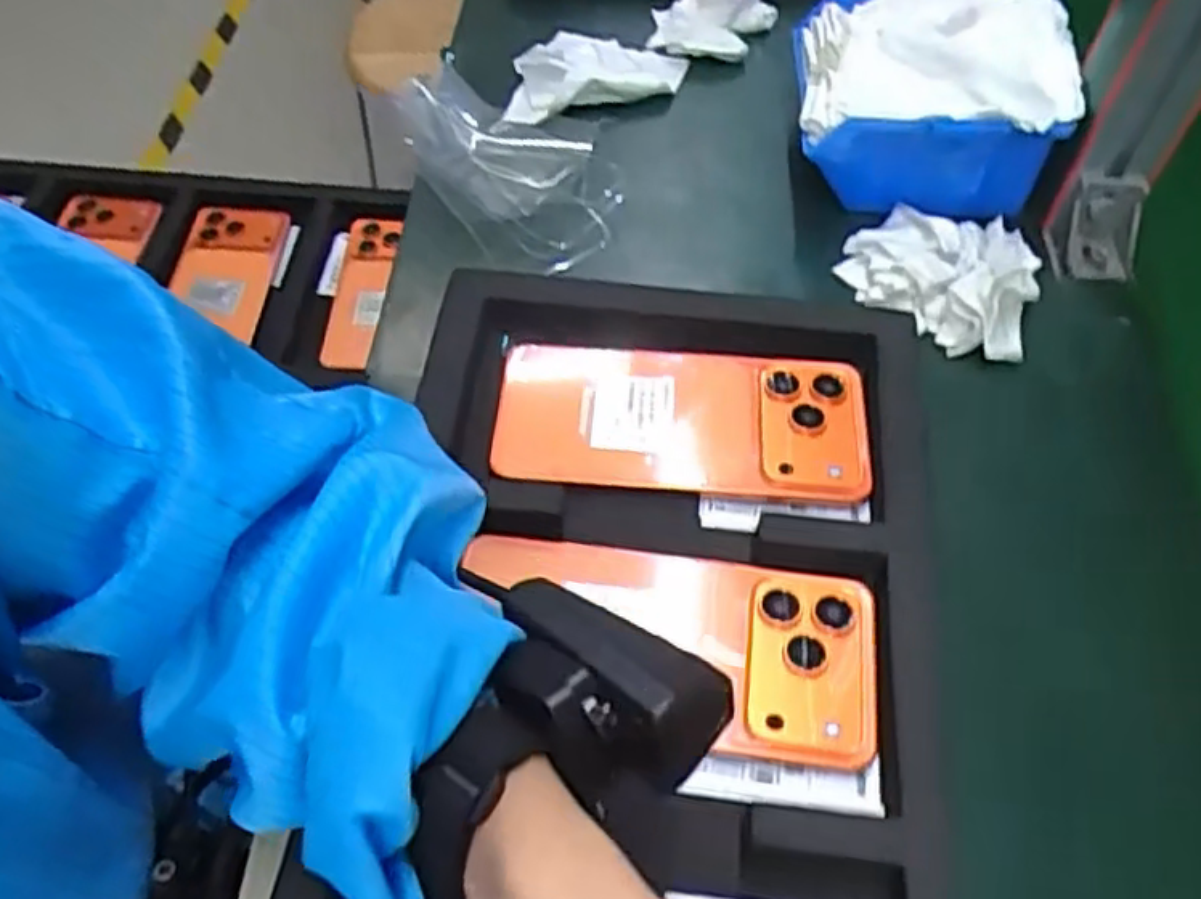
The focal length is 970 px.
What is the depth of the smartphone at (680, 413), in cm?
44.1
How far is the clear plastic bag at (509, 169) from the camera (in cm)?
56.4
